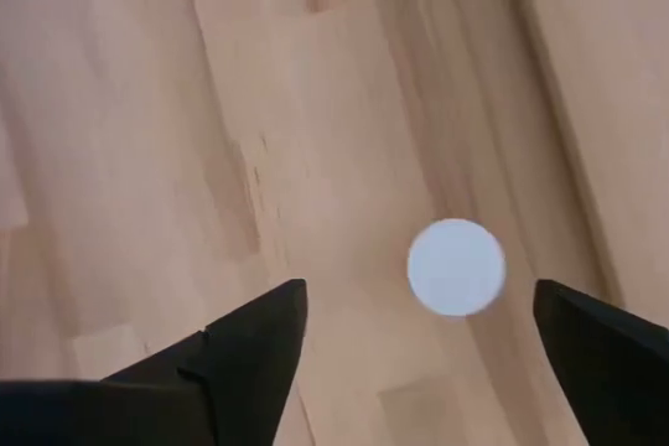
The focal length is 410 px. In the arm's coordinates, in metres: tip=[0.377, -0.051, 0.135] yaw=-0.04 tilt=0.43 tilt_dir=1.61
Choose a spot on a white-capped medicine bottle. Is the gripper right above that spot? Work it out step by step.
White-capped medicine bottle: pixel (456, 268)
Going straight down, the gripper lands at: (416, 277)
Gap right in the picture ~ 0.018 m
Gap up in the picture ~ 0.005 m
Picture right, in the arm's axes = (cos(yaw), sin(yaw)) = (cos(-0.04), sin(-0.04)) = (0.999, -0.040)
Picture up, in the arm's axes = (-sin(yaw), cos(yaw)) = (0.040, 0.999)
Move = gap right * picture right + gap up * picture up = 0.018 * (0.999, -0.040) + 0.005 * (0.040, 0.999) = (0.018, 0.004) m
Goal = tip + move = (0.377, -0.051) + (0.018, 0.004) = (0.395, -0.047) m
Distance to move = sqrt(0.018**2 + 0.004**2) = 0.018 m
Lined up (within 0.02 m)? 0.018 < 0.02, so yes
